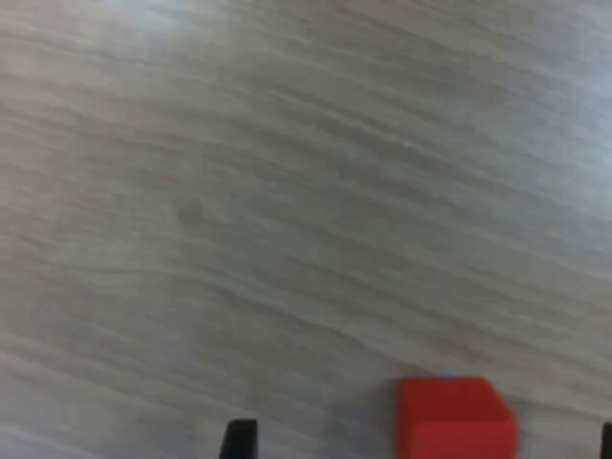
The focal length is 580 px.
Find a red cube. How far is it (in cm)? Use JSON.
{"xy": [454, 417], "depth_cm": 14.5}
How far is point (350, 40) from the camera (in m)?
0.15
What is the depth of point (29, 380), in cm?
16.8
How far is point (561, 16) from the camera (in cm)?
15.4
